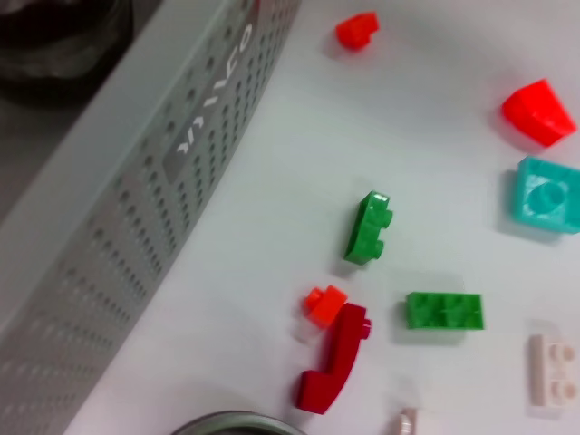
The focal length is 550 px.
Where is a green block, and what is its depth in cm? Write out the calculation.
Position in the image: (368, 227)
Edges: (359, 264), (381, 193)
Apparent size = √((381 − 359)² + (264 − 193)²) = 74 px
Actual size ≈ 3.4 cm
Depth = focal length × actual size ÷ apparent size = 550 × 3.4 ÷ 74 = 25.3 cm
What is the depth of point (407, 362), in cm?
24.8
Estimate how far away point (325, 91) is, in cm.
28.5
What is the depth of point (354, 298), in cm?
25.4
